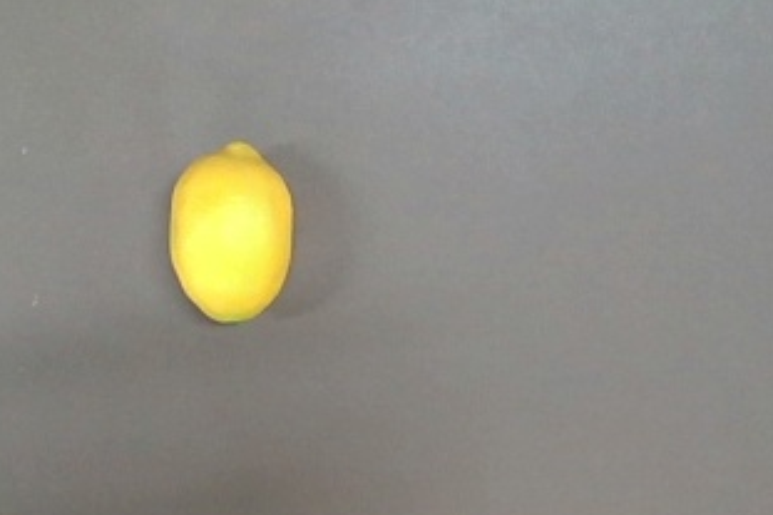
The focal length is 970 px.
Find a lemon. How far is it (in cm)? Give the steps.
Location: (232, 195)
Edges: (231, 143), (231, 322)
Apparent size = 322 - 143 = 179 px
Real size ~ 9.0 cm
Distance from the camera = focal length * real size / apparent size = 970 * 9.0 / 179 = 48.8 cm
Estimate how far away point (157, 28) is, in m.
0.506
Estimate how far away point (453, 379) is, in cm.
55.5
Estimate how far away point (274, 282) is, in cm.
49.2
